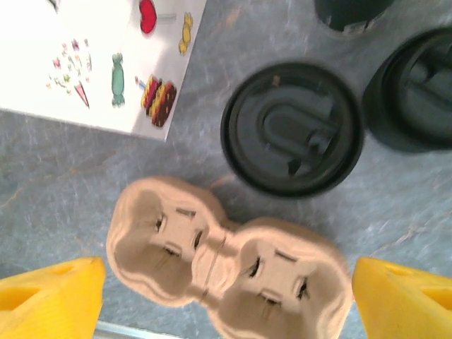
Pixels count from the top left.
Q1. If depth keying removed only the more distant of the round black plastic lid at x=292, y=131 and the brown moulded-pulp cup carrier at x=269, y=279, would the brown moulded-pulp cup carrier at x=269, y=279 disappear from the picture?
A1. yes

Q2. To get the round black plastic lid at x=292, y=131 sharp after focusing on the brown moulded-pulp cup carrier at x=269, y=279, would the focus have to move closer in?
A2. yes

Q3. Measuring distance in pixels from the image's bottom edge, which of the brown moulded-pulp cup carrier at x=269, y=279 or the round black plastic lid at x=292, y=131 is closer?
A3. the brown moulded-pulp cup carrier

